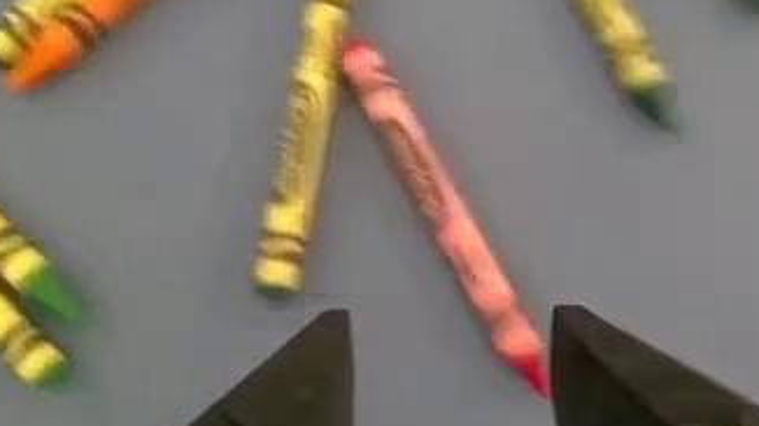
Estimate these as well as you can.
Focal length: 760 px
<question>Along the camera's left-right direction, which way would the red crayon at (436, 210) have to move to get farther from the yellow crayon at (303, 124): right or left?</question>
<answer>right</answer>
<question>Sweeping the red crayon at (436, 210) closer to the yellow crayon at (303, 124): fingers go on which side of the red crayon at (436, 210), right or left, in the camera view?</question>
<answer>right</answer>
